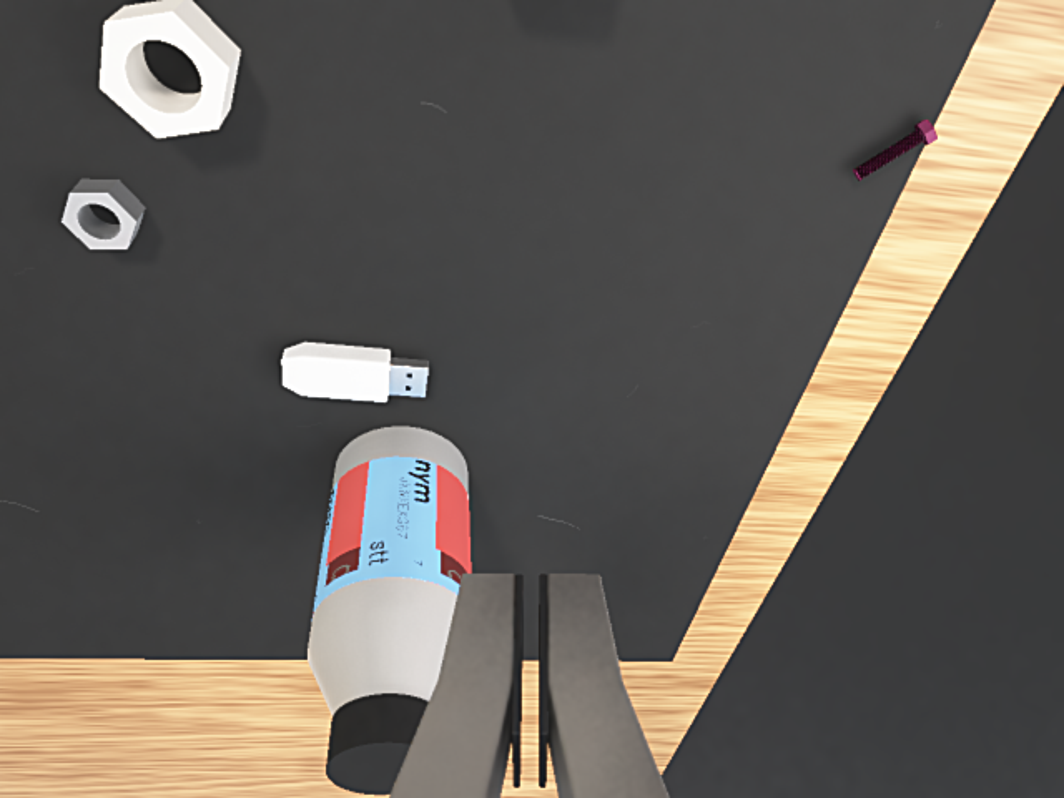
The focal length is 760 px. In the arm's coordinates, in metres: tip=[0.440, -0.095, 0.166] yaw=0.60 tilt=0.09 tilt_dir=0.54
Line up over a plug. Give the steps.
Plug: pixel (351, 373)
Where the gripper would land: (493, 230)
Offset right in the image: about -0.045 m
Offset up in the image: about -0.043 m
Image right, in the arm's axes = (cos(yaw), sin(yaw)) = (cos(0.60), sin(0.60)) = (0.825, 0.565)
Image up, in the arm's axes = (-sin(yaw), cos(yaw)) = (-0.565, 0.825)
Move = offset right * image right + offset up * image up = -0.045 * (0.825, 0.565) + (-0.043) * (-0.565, 0.825) = (-0.013, -0.061) m
Target = tip + move = (0.440, -0.095) + (-0.013, -0.061) = (0.427, -0.156) m
Length of the move = sqrt((-0.013)^2 + (-0.061)^2) = 0.062 m
Already lined up (within 0.02 m)? 0.062 >= 0.02, so no
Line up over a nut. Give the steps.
Nut: pixel (145, 88)
Where the gripper would land: (493, 230)
Offset right in the image: about -0.081 m
Offset up in the image: about 0.043 m
Image right, in the arm's axes = (cos(yaw), sin(yaw)) = (cos(0.60), sin(0.60)) = (0.825, 0.565)
Image up, in the arm's axes = (-sin(yaw), cos(yaw)) = (-0.565, 0.825)
Move = offset right * image right + offset up * image up = -0.081 * (0.825, 0.565) + 0.043 * (-0.565, 0.825) = (-0.091, -0.010) m
Target = tip + move = (0.440, -0.095) + (-0.091, -0.010) = (0.349, -0.105) m
Length of the move = sqrt((-0.091)^2 + (-0.010)^2) = 0.092 m
Already lined up (within 0.02 m)? 0.092 >= 0.02, so no
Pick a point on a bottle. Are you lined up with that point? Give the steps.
Bottle: pixel (386, 596)
Where the gripper would land: (493, 230)
Offset right in the image: about -0.034 m
Offset up in the image: about -0.073 m
Image right, in the arm's axes = (cos(yaw), sin(yaw)) = (cos(0.60), sin(0.60)) = (0.825, 0.565)
Image up, in the arm's axes = (-sin(yaw), cos(yaw)) = (-0.565, 0.825)
Move = offset right * image right + offset up * image up = -0.034 * (0.825, 0.565) + (-0.073) * (-0.565, 0.825) = (0.013, -0.079) m
Target = tip + move = (0.440, -0.095) + (0.013, -0.079) = (0.453, -0.174) m
Length of the move = sqrt(0.013^2 + (-0.079)^2) = 0.080 m
Lined up (within 0.02 m)? 0.080 >= 0.02, so no
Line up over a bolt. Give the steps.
Bolt: pixel (898, 148)
Where the gripper would land: (493, 230)
Offset right in the image: about 0.111 m
Offset up in the image: about 0.022 m
Image right, in the arm's axes = (cos(yaw), sin(yaw)) = (cos(0.60), sin(0.60)) = (0.825, 0.565)
Image up, in the arm's axes = (-sin(yaw), cos(yaw)) = (-0.565, 0.825)
Move = offset right * image right + offset up * image up = 0.111 * (0.825, 0.565) + 0.022 * (-0.565, 0.825) = (0.079, 0.081) m
Target = tip + move = (0.440, -0.095) + (0.079, 0.081) = (0.519, -0.014) m
Length of the move = sqrt(0.079^2 + 0.081^2) = 0.113 m
Already lined up (within 0.02 m)? 0.113 >= 0.02, so no
